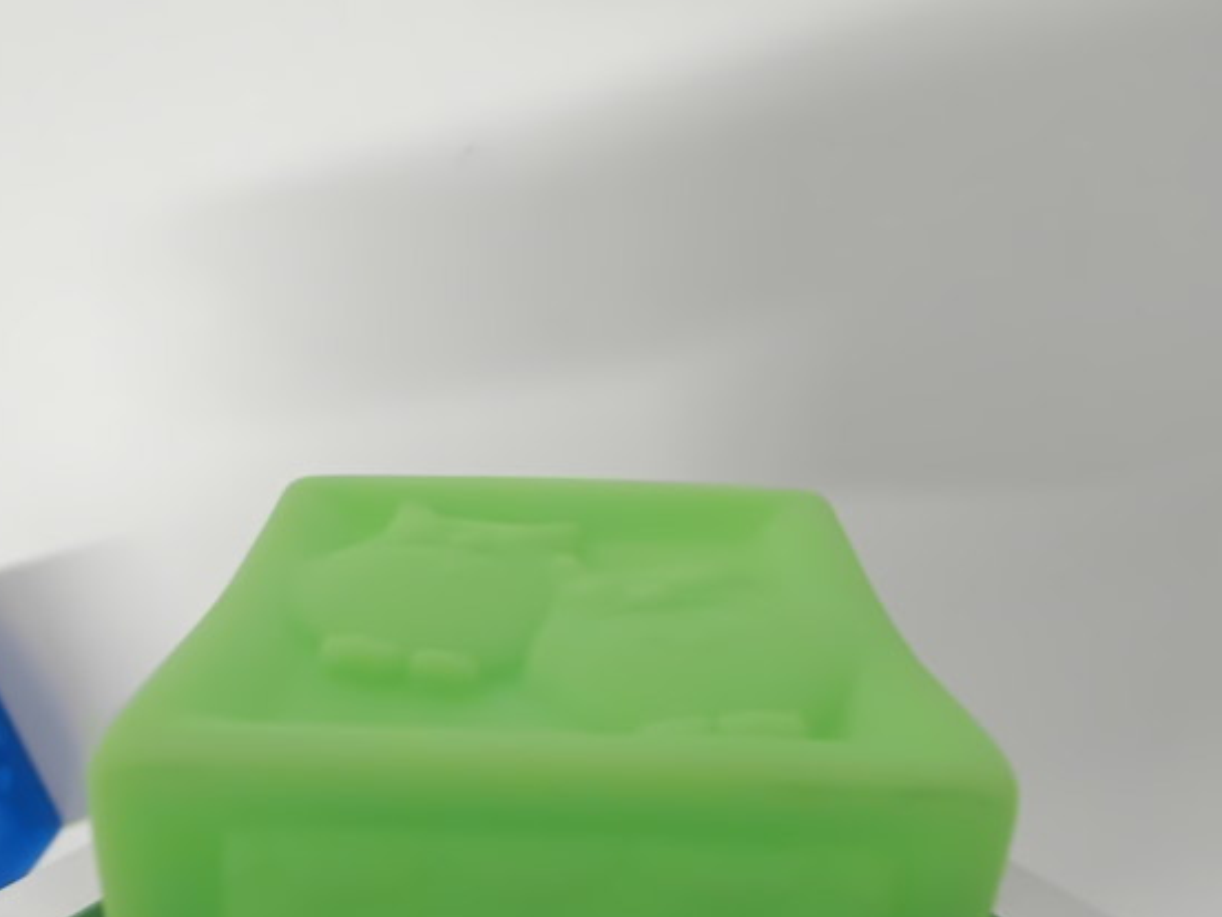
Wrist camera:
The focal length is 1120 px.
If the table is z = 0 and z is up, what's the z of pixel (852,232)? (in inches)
0.0 inches.
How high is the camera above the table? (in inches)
8.0 inches.
